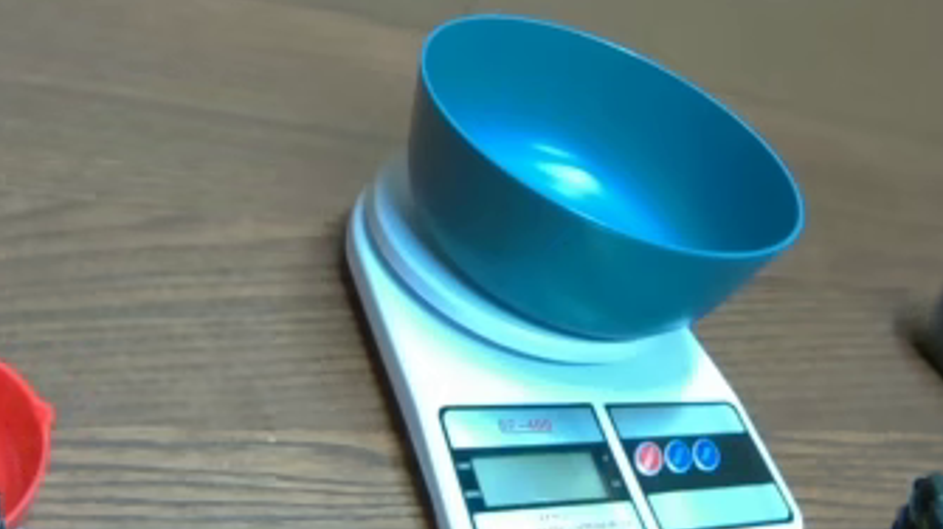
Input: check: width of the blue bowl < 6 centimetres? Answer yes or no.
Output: no
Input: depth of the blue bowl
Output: Looks like 45.2 centimetres.
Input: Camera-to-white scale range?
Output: It's roughly 33.2 centimetres from the lens.
